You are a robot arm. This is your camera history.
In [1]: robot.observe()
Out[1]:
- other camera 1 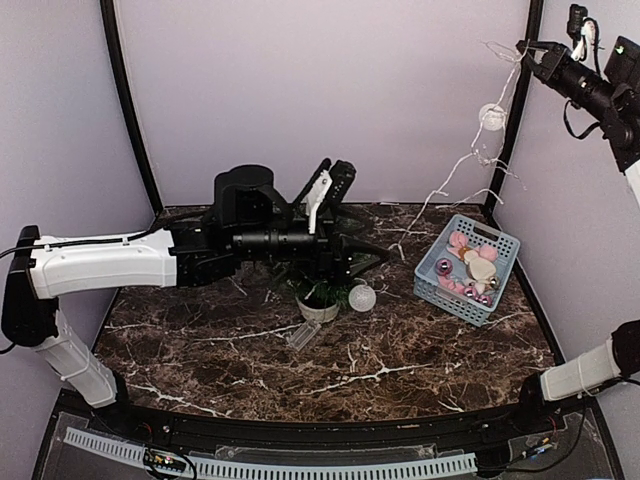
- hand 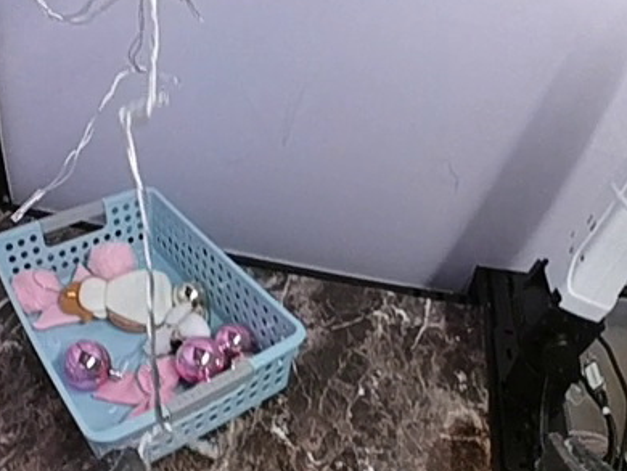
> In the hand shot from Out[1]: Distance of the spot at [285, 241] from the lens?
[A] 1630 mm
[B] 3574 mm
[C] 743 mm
C
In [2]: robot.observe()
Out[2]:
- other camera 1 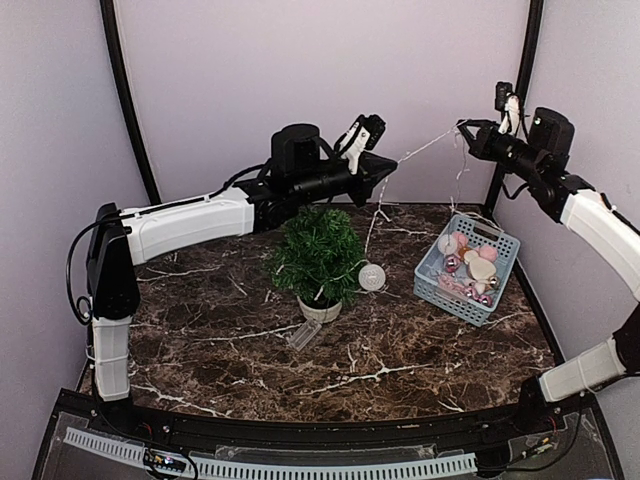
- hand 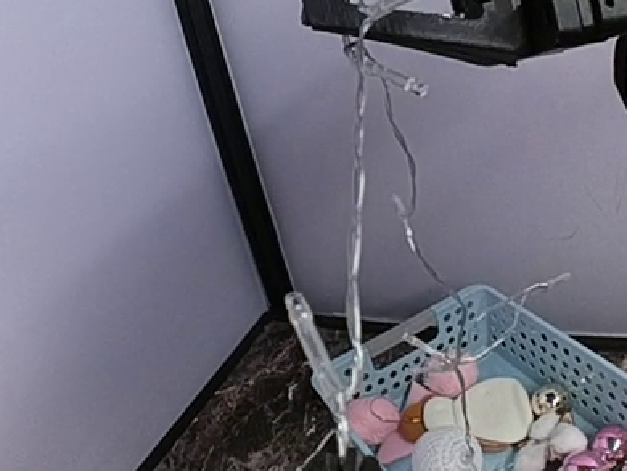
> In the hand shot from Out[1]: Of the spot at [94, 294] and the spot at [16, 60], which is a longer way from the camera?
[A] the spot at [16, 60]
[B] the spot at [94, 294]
A
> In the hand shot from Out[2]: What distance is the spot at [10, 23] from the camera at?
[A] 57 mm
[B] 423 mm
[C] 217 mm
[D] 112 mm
B
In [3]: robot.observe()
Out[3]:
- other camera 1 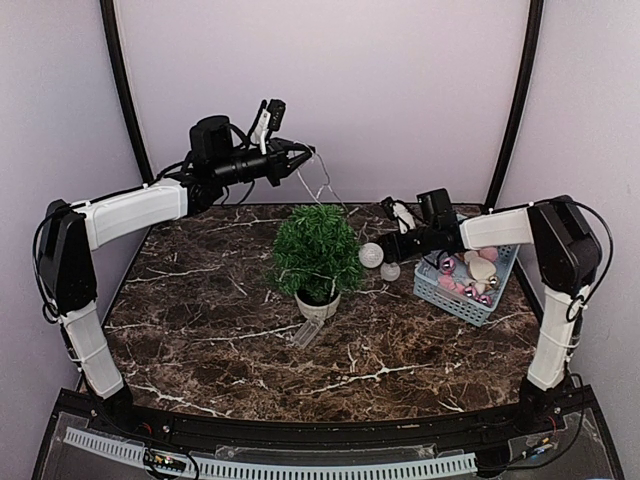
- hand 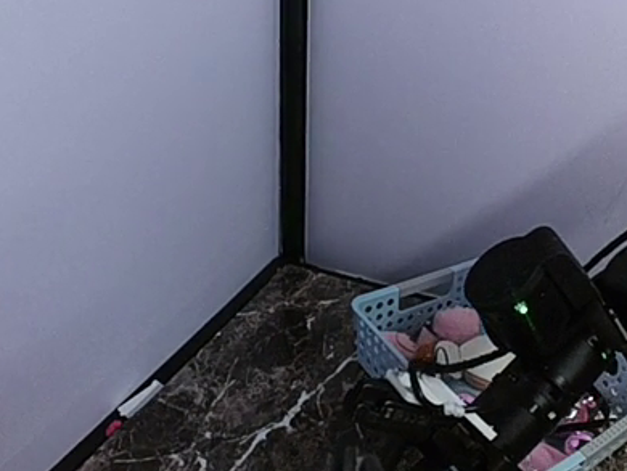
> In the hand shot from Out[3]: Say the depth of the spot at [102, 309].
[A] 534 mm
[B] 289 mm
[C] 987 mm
A
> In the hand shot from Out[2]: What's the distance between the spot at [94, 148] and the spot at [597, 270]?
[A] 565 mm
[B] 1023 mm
A
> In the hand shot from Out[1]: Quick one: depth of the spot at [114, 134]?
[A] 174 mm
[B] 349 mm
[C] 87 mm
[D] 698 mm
D
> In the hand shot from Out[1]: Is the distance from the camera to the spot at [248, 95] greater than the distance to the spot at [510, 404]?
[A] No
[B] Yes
B
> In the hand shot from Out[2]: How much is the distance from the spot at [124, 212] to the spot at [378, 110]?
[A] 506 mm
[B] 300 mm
B
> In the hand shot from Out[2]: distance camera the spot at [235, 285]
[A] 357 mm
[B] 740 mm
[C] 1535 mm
B
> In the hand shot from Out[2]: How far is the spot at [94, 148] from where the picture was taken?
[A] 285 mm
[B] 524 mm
B
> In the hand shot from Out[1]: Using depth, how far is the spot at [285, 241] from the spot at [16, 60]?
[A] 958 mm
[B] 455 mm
B
